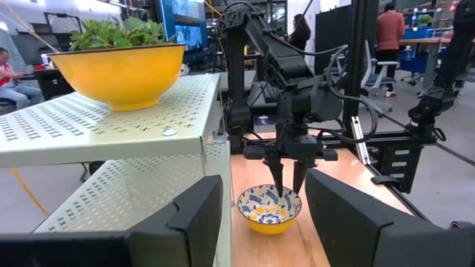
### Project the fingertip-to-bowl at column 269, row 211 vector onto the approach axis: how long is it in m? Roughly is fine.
roughly 0.32 metres

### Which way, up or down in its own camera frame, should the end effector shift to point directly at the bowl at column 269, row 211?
down

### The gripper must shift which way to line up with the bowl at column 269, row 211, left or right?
right

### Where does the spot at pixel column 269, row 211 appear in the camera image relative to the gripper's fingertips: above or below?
below

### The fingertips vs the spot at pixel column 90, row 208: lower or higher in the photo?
higher

